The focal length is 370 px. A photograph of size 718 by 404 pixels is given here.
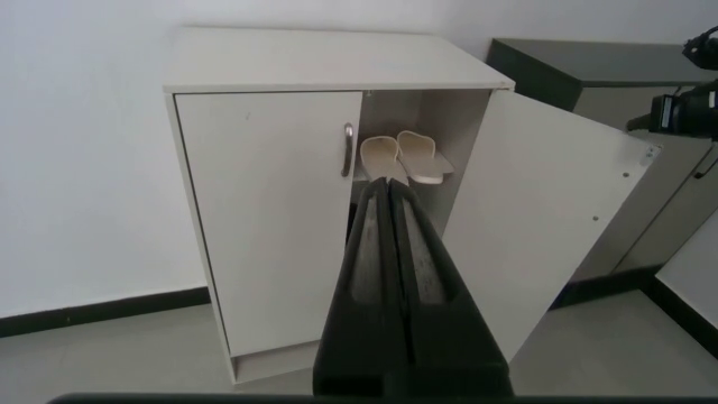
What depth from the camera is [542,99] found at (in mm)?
699

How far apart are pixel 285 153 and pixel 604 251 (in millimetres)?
978

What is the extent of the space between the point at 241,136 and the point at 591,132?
48.2 centimetres

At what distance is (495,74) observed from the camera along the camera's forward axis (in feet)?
1.904

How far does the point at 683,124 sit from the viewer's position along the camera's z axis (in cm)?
40.9

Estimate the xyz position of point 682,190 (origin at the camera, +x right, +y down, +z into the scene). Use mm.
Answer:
(842, -42, 948)

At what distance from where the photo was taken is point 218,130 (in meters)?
0.466

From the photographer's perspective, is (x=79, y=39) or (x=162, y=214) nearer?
(x=79, y=39)

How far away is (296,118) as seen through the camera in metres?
0.493

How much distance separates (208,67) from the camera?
18.56 inches

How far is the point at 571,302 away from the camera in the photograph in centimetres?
124.5

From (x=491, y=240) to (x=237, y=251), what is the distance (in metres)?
0.466

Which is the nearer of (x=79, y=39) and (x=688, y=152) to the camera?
(x=79, y=39)

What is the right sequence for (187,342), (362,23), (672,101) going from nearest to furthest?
(672,101), (362,23), (187,342)

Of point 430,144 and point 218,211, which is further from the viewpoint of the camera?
point 430,144

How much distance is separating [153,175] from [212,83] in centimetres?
44.5

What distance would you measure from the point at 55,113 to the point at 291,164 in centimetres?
47.9

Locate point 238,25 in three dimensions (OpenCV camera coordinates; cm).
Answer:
(-21.3, -32.4, 65.6)

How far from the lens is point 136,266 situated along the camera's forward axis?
3.002ft

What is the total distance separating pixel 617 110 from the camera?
26.78 inches

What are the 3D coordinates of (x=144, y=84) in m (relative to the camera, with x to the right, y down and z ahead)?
(-0.392, -0.223, 0.673)

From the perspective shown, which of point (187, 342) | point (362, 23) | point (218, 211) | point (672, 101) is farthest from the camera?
point (187, 342)

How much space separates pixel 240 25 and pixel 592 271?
114.6cm
